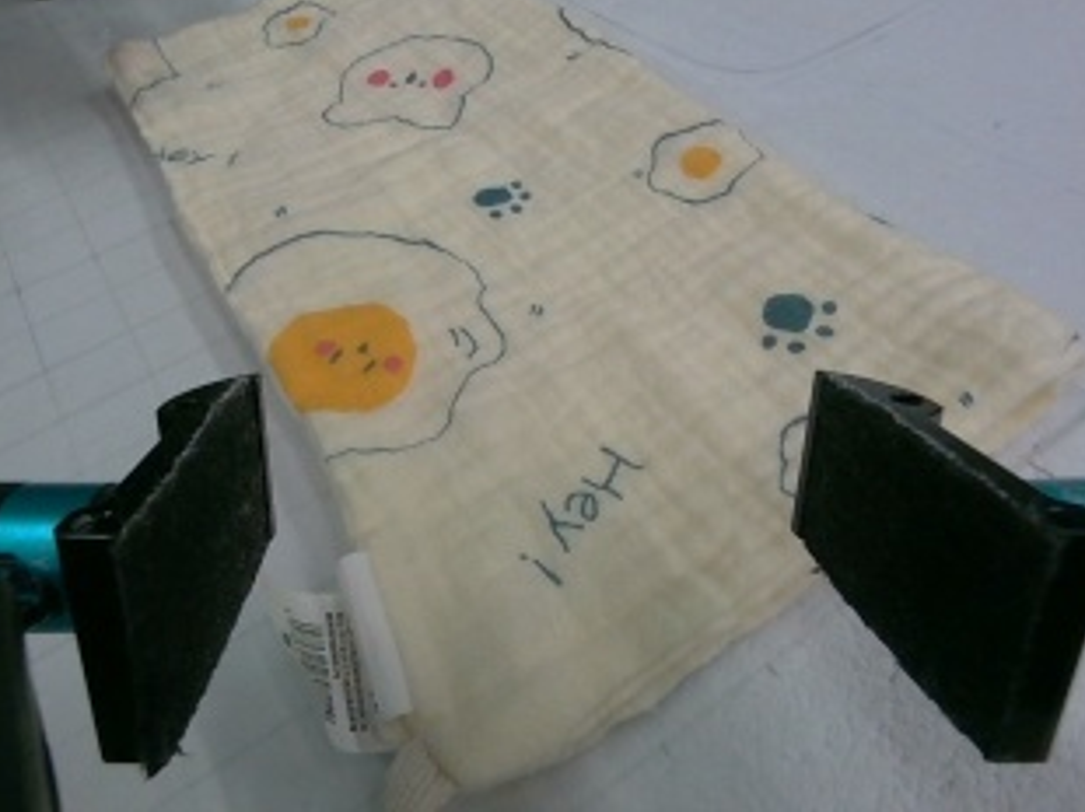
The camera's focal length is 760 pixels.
What's the distance to the thin crinkly muslin-type cloth at 551,288 from the camera position? I need it in inches. No need to be exact. Use a full sentence.

The camera sees the thin crinkly muslin-type cloth at 551,288 at a depth of 7 in.

Does the orange smiling yolk at 344,348 measure less than 0.7 in from side to side? Return a boolean.

false

